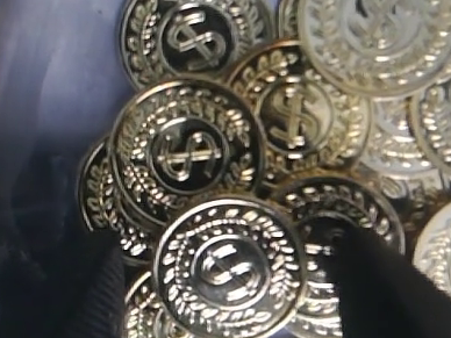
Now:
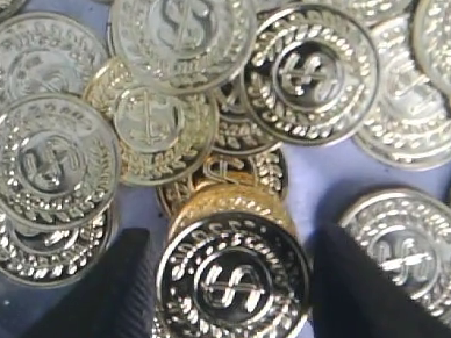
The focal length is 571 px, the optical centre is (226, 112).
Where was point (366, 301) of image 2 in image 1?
on the gripper
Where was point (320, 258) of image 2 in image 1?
on the gripper
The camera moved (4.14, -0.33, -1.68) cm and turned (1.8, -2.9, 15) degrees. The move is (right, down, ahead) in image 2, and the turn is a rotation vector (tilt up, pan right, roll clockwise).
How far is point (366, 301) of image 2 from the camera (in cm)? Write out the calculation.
Same point in image 1: it moves with the camera, so can't triangulate
Estimated depth ~ 8.7 cm
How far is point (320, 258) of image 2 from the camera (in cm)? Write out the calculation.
Same point in image 1: it moves with the camera, so can't triangulate
Estimated depth ~ 10.8 cm
